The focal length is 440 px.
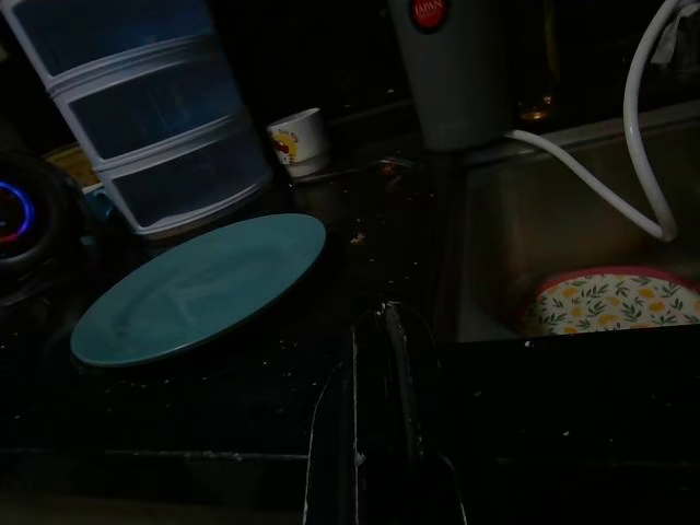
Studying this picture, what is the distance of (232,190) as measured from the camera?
24.32 inches

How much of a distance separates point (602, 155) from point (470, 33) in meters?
0.209

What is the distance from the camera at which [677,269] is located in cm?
52.6

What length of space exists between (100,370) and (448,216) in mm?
300

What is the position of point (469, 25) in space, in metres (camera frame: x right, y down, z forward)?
(0.129, -0.245, 0.467)

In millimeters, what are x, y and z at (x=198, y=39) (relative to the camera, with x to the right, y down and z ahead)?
(-190, -272, 554)

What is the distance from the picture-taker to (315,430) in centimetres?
7.1

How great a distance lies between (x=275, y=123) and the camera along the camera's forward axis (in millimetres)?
682

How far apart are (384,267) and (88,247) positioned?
1.476 feet

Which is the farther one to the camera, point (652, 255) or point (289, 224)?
point (652, 255)

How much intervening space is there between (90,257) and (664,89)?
73.2 cm

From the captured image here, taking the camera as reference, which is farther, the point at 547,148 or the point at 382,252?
the point at 547,148

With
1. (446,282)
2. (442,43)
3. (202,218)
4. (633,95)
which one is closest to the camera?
(446,282)

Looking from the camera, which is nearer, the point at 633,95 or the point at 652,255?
the point at 633,95

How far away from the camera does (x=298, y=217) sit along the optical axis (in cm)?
41.6

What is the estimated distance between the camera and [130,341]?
328mm

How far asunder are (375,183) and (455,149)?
110 mm

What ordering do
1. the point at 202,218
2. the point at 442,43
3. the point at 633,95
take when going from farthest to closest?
the point at 202,218, the point at 442,43, the point at 633,95

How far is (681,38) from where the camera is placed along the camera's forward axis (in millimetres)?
481

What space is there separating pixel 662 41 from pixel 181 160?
1.920 feet

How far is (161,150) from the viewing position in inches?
21.91

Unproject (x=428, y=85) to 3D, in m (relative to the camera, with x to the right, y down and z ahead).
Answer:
(0.093, -0.199, 0.516)

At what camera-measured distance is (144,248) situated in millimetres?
588
